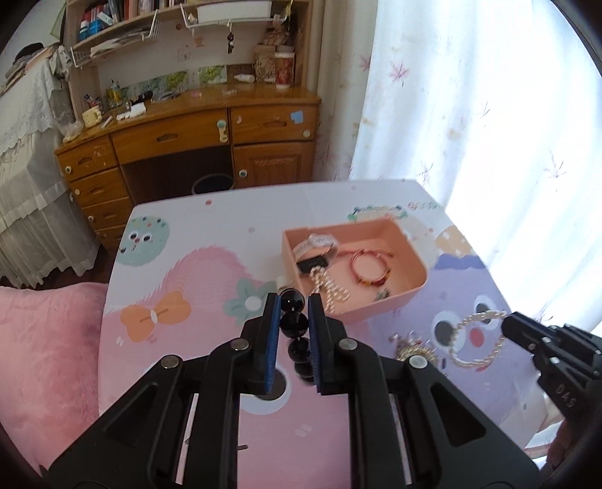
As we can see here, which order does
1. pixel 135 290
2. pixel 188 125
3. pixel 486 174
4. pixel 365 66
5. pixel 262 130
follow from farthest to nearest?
pixel 262 130 > pixel 188 125 > pixel 365 66 > pixel 486 174 > pixel 135 290

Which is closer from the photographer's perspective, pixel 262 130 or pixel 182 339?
pixel 182 339

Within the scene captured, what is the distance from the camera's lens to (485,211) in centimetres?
33.3

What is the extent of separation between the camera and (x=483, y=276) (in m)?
0.330

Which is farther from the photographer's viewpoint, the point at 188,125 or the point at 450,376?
the point at 188,125

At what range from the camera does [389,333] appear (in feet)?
0.871

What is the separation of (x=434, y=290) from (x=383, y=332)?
0.120m

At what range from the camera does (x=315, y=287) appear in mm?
305

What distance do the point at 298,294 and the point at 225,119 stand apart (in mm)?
818

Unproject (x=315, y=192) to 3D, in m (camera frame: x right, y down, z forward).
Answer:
(0.041, -0.087, 0.456)

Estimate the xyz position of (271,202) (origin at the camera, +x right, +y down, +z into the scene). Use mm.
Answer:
(-44, -62, 428)

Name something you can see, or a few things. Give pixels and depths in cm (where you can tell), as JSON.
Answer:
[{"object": "pink blanket", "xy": [45, 339]}, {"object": "curtain", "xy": [489, 113]}, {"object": "gold ornament", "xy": [414, 352]}, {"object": "black bead bracelet", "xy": [294, 324]}, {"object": "wooden desk", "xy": [188, 132], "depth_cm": 74.3}]

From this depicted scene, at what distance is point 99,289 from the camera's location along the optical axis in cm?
44.2

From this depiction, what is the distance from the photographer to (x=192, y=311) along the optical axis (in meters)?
0.272

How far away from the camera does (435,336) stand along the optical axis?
259 mm

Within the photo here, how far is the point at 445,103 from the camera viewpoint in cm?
35.5

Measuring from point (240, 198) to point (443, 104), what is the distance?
48.0cm

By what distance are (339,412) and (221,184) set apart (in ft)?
3.972
